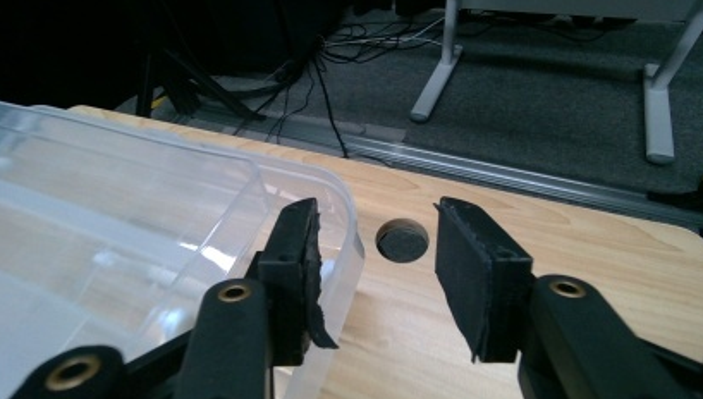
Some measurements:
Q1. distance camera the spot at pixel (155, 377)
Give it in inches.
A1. Approximately 2.4 inches

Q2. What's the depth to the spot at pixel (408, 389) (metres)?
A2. Approximately 0.273 metres

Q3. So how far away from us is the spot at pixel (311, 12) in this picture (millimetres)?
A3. Approximately 1676 millimetres

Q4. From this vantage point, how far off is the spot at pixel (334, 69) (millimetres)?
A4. Approximately 1738 millimetres

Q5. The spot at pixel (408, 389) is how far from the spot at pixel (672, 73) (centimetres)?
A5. Approximately 159.9 centimetres

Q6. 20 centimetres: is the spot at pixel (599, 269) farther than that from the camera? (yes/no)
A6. Yes

